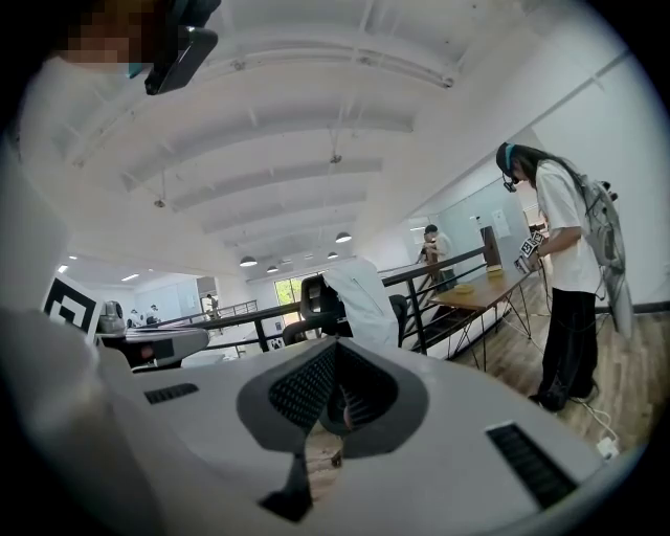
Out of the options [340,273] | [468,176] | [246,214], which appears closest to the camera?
[340,273]

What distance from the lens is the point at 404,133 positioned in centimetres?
254.9

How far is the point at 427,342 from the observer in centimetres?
144.7

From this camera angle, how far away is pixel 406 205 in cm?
351.0

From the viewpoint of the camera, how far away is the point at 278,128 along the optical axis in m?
2.04

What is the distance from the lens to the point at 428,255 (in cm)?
328.6

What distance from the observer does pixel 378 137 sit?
2719mm

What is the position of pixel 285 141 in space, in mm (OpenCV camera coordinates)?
(-982, -2295, 2479)

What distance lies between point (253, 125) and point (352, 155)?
2155 mm

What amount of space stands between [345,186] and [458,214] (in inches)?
127.78

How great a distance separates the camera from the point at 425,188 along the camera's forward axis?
2.76 meters

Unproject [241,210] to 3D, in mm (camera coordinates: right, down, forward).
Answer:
(-2891, -1581, 4220)

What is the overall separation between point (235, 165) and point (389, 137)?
3.31m

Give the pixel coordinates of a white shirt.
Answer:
[565, 252]

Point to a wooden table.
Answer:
(484, 295)

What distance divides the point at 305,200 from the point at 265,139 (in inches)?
94.75

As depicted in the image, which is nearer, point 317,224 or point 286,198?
point 286,198

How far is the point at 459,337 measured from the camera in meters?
1.48

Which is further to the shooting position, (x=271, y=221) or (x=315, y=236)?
(x=315, y=236)
